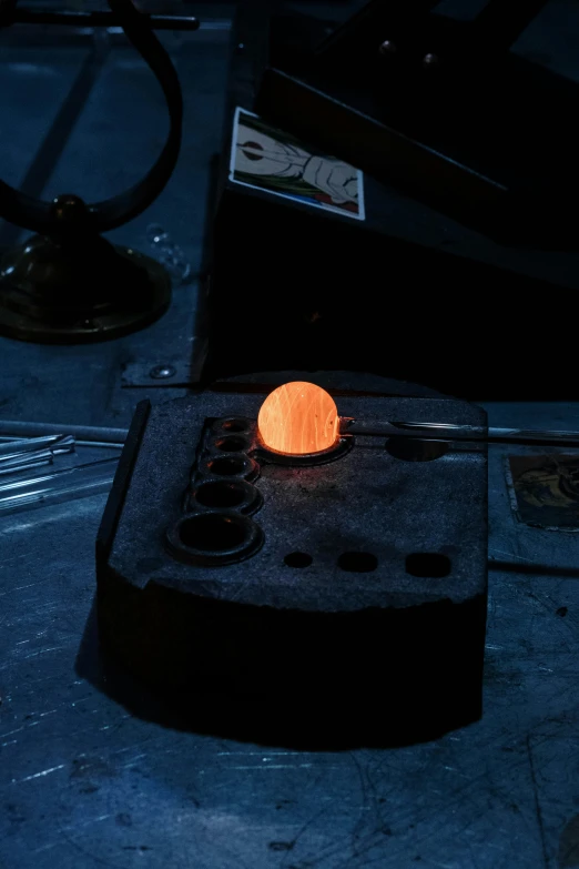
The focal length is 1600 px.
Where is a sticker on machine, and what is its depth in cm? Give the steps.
Position in the image: (292, 168)
Opposite edges: (233, 138), (363, 204)
Apparent size = √((363 − 233)² + (204 − 138)²) = 146 px
Actual size ≈ 8.1 cm
Distance from the camera = focal length × actual size ÷ apparent size = 1600 × 8.1 ÷ 146 = 88.8 cm
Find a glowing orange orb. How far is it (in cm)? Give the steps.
Position in the image: (298, 420)
Opposite edges: (257, 421), (338, 418)
Apparent size = √((338 − 257)² + (421 − 418)²) = 81 px
Actual size ≈ 3.4 cm
Distance from the camera = focal length × actual size ÷ apparent size = 1600 × 3.4 ÷ 81 = 67.2 cm
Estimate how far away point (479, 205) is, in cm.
86.1
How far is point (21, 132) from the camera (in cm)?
121.7
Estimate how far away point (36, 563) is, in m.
0.696
